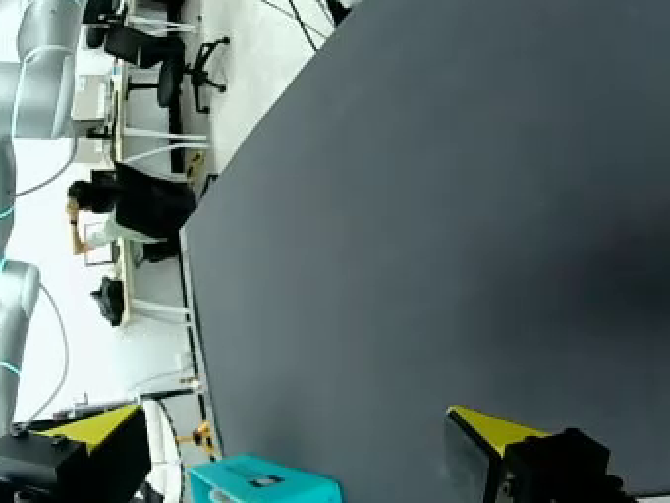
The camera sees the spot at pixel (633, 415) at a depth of 27.0 centimetres.
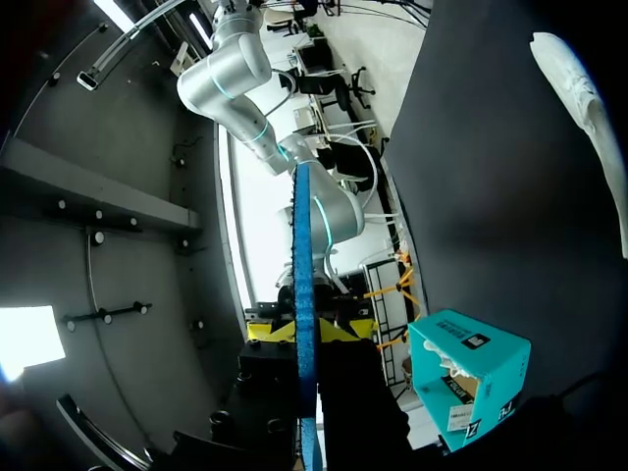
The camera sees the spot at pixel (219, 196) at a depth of 304.2 centimetres.
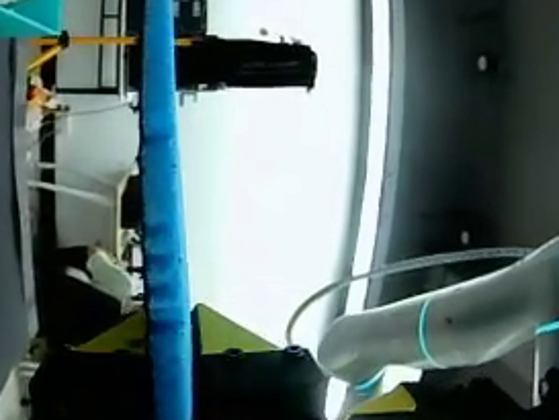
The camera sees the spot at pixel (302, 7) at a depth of 308.2 centimetres.
